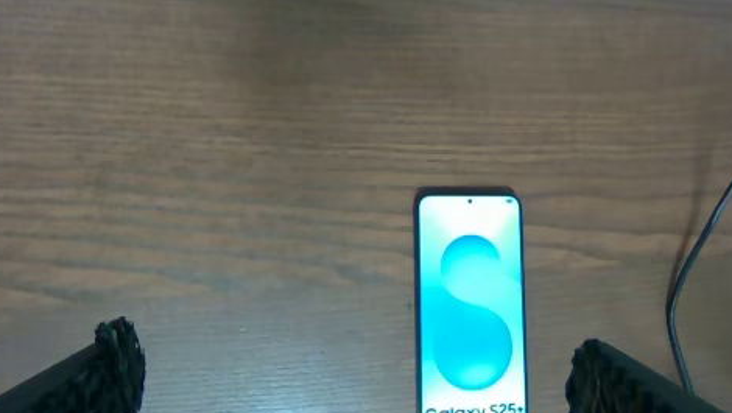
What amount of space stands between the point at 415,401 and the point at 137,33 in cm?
30.0

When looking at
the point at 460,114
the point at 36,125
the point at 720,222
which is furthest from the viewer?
the point at 720,222

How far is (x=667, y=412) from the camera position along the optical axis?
0.071 metres

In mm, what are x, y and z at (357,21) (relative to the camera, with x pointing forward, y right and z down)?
(348, -6, -129)

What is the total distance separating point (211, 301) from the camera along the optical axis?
31.6 cm

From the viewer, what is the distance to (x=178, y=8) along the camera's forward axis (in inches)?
12.77

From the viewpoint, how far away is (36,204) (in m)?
0.300

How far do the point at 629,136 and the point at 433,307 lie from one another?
0.201 metres

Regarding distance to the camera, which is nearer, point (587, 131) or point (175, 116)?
point (175, 116)

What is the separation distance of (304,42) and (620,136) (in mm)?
244

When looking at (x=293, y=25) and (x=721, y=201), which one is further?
(x=721, y=201)

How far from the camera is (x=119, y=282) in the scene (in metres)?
0.307

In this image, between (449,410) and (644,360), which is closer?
(449,410)

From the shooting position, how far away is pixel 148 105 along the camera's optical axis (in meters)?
0.317

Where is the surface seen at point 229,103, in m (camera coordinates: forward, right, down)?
(0.327, -0.089, -0.067)

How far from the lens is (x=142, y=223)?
31.1 centimetres

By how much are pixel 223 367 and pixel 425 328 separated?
131 mm

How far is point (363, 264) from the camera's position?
33.7 cm

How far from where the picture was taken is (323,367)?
1.074ft

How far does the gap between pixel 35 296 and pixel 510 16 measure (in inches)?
14.48

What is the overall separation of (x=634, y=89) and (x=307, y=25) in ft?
0.827

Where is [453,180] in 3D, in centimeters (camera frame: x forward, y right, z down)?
(35.3, 6.1, -1.9)

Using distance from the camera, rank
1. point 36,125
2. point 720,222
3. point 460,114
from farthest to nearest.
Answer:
1. point 720,222
2. point 460,114
3. point 36,125
